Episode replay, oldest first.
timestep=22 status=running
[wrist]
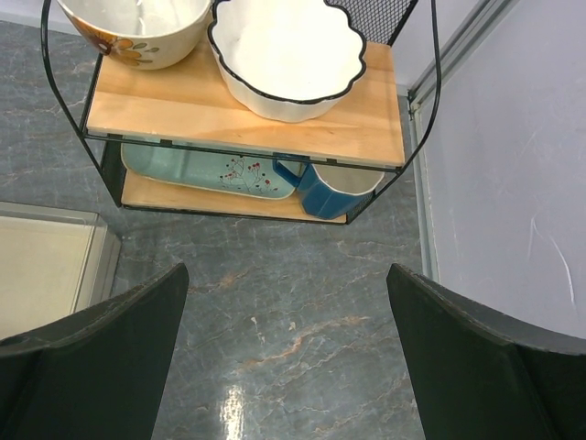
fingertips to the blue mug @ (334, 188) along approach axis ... 7.2 inches.
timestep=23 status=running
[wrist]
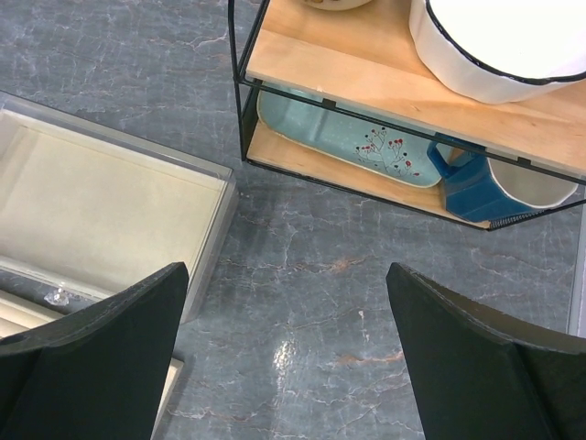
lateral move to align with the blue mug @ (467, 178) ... 6.5 inches to the right.
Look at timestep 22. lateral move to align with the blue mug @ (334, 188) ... 1.9 inches to the right.
